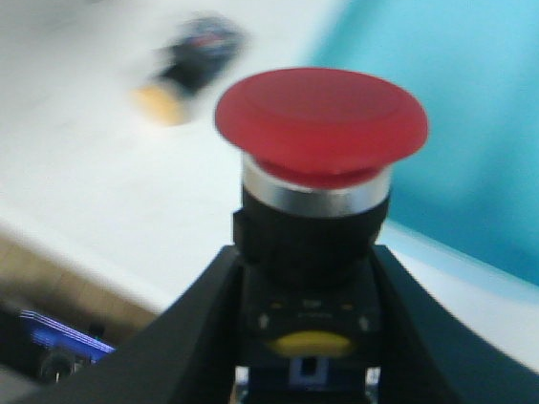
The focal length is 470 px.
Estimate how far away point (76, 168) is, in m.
0.34
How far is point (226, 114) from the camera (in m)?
0.09
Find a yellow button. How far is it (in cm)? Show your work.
Position in the image: (302, 343)
Edge pixels: (270, 343), (352, 343)
Size in the image = 352 - 270 = 82 px
True size ≈ 1.5 cm
Depth = focal length · true size / size in the image = 470 · 1.5 / 82 = 8.6 cm
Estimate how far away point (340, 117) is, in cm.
8.4
